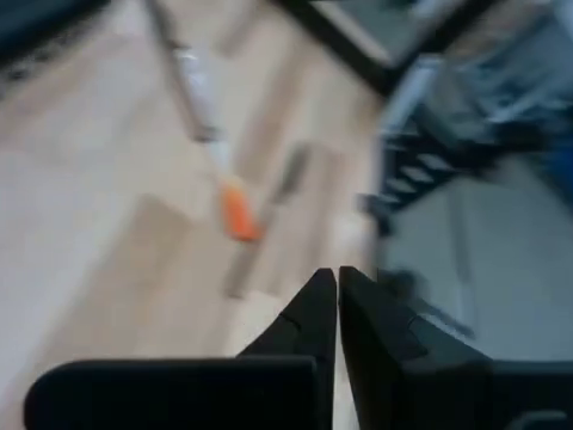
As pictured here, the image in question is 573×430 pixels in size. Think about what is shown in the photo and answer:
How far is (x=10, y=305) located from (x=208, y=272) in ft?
0.409

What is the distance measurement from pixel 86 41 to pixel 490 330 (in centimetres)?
229.3

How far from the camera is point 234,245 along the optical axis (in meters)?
0.329

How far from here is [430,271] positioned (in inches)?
79.42

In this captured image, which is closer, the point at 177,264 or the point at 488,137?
the point at 177,264

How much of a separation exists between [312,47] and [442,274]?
177.9cm

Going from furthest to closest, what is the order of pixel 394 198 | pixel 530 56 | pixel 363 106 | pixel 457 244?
pixel 530 56, pixel 457 244, pixel 394 198, pixel 363 106

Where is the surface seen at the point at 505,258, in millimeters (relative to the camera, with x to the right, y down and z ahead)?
(1543, 308, 2636)

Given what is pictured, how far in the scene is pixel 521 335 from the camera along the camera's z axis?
7.351ft

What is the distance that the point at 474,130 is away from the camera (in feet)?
2.447

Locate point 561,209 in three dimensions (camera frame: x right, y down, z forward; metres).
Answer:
(2.816, -0.054, 3.795)

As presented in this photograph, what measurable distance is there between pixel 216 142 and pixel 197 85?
72 millimetres

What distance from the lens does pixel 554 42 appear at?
2652 mm

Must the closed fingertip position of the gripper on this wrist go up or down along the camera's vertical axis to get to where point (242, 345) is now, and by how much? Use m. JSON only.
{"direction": "down", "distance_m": 0.077}

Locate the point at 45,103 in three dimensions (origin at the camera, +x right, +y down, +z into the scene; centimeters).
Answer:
(-17.7, -8.2, 29.1)

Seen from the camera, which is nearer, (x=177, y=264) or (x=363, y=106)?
(x=177, y=264)

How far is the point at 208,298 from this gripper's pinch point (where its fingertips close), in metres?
0.202

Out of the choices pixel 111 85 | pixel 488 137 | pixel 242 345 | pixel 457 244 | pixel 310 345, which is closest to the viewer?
pixel 310 345

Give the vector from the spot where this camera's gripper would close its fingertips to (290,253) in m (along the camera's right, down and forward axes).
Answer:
(-0.011, 0.016, 0.254)

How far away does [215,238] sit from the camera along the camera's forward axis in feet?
1.055

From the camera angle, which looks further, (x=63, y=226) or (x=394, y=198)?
(x=394, y=198)

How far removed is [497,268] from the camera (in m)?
2.486

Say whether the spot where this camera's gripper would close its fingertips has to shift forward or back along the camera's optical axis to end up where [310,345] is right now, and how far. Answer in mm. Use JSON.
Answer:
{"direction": "back", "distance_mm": 46}

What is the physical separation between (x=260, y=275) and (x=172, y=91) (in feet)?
0.643

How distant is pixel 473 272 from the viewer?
2.270m

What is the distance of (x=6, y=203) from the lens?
0.243m

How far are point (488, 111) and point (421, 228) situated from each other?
3.606ft
